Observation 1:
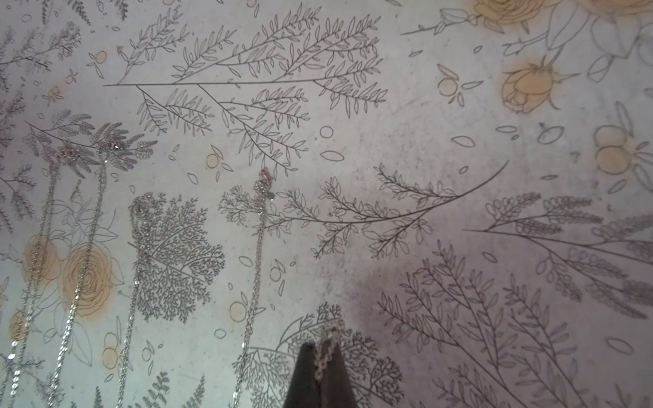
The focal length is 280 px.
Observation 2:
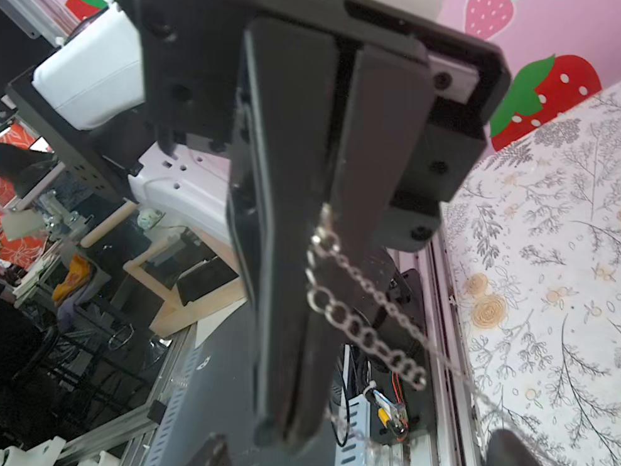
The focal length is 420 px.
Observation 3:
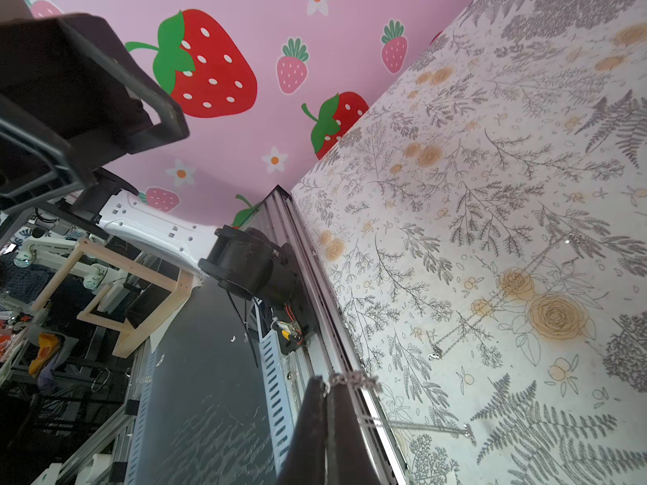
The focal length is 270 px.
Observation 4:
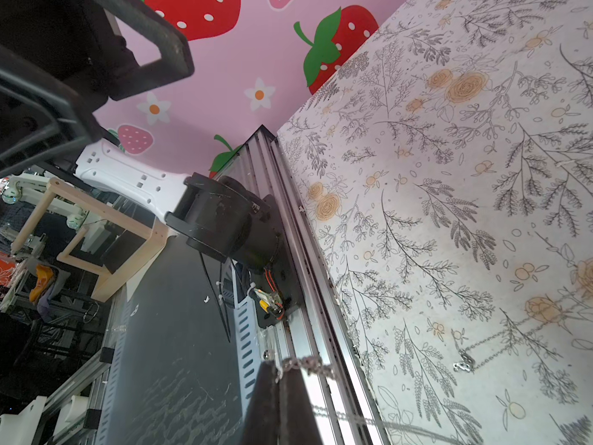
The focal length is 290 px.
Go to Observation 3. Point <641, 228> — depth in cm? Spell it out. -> twenty-two centimetres
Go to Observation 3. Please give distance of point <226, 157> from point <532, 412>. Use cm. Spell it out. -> sixty-four centimetres
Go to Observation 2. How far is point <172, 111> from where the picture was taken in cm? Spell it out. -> thirteen centimetres
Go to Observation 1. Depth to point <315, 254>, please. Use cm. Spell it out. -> thirteen centimetres
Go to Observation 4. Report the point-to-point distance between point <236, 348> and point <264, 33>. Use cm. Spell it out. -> forty-nine centimetres
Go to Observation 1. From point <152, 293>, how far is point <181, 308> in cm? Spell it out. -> two centimetres
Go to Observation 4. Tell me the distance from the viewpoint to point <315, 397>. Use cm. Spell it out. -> twenty-nine centimetres
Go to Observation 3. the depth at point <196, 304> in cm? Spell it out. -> sixty-six centimetres
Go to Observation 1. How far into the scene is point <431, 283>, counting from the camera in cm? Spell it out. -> twelve centimetres
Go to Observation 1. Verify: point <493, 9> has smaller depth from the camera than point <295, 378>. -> no
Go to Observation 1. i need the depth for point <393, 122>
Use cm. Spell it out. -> thirteen centimetres
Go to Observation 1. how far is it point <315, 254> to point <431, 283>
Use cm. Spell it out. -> five centimetres
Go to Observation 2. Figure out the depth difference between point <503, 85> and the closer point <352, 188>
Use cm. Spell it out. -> three centimetres
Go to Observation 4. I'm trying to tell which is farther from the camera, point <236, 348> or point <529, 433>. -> point <236, 348>
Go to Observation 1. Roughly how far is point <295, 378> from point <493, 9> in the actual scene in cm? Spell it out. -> fifteen centimetres
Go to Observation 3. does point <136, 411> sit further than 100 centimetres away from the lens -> no
